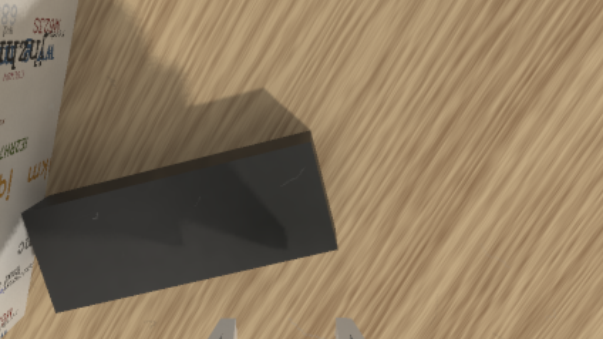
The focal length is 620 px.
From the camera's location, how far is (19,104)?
0.517 feet

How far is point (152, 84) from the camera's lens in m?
0.19

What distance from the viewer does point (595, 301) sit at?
19.9 cm

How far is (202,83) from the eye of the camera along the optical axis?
0.608 ft

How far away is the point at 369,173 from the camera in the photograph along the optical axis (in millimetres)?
191

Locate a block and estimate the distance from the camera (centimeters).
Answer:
(182, 222), 17.4 centimeters

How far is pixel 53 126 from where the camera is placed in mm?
185

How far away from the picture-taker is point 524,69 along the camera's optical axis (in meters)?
0.18

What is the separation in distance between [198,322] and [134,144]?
0.203 ft

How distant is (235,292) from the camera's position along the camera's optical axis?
0.20 m

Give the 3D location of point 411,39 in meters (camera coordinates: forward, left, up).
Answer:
(0.182, -0.032, 0.038)

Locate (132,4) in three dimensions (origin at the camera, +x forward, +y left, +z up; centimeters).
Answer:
(18.1, 5.0, 4.9)
